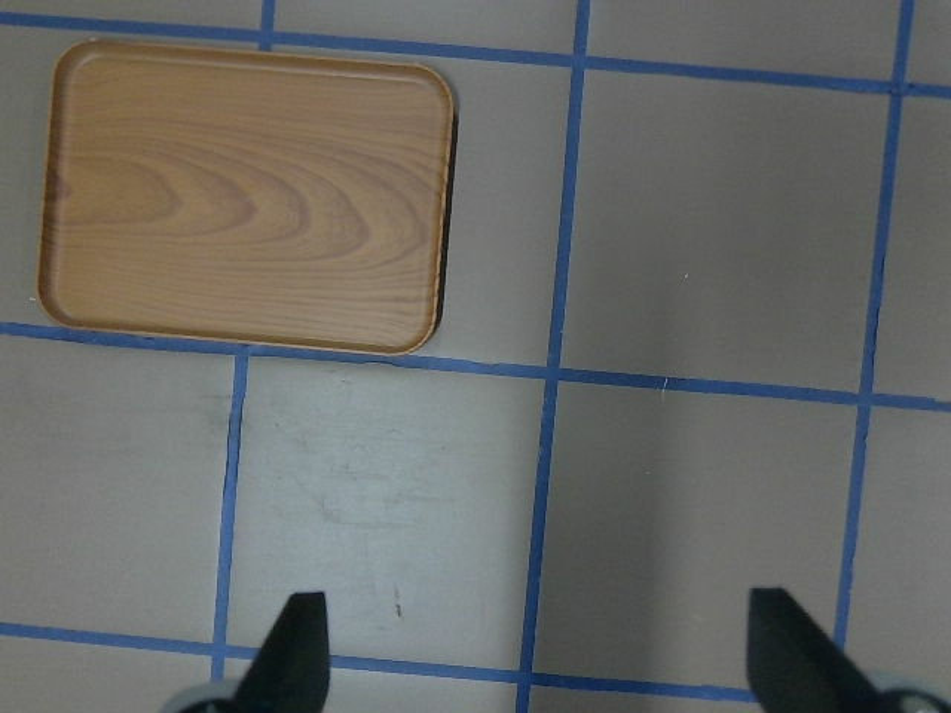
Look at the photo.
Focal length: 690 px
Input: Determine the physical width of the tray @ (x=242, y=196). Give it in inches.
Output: 12.1 inches.
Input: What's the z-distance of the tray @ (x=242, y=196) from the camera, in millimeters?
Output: 530 millimeters.
